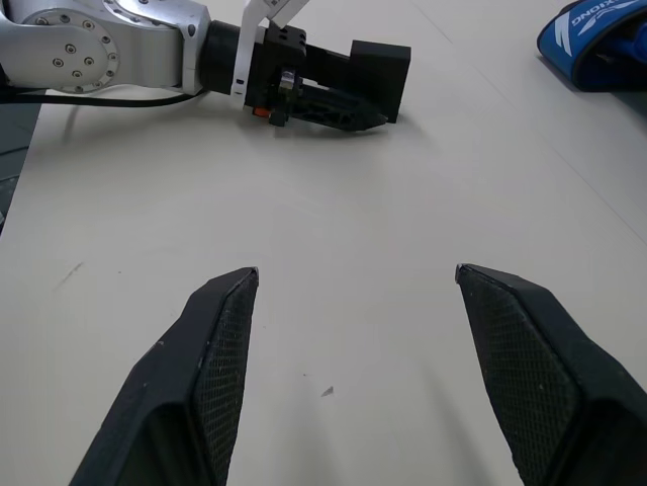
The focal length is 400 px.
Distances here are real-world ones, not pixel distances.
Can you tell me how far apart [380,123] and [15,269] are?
24.8 centimetres

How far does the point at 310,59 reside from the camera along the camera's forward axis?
0.277 meters

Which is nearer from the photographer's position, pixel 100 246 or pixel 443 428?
pixel 443 428

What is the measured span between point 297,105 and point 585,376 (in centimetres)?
25.3

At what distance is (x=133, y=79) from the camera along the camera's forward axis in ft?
0.891

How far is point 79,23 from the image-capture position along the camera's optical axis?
9.45 inches

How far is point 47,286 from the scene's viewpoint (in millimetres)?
212

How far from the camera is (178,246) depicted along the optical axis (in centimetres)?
23.1

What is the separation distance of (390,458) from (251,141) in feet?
0.723

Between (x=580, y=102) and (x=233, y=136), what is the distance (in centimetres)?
29.8

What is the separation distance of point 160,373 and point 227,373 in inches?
0.56

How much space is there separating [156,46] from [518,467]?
29.1 centimetres

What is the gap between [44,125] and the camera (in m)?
0.292

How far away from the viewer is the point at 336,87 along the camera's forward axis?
28.7 centimetres

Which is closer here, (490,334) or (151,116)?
(490,334)

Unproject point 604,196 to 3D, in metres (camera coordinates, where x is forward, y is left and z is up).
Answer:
(0.269, -0.195, 0.031)

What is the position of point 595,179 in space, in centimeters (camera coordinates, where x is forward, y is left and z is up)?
(28.0, -19.6, 4.5)

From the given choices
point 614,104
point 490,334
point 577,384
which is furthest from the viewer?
point 614,104

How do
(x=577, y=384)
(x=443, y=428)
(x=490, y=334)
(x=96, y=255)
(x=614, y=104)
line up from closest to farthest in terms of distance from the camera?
1. (x=577, y=384)
2. (x=490, y=334)
3. (x=443, y=428)
4. (x=96, y=255)
5. (x=614, y=104)

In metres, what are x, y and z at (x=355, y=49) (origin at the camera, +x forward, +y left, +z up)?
(0.278, -0.025, 0.136)

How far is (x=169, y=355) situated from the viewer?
64 mm

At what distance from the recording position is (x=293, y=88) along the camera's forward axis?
267 millimetres
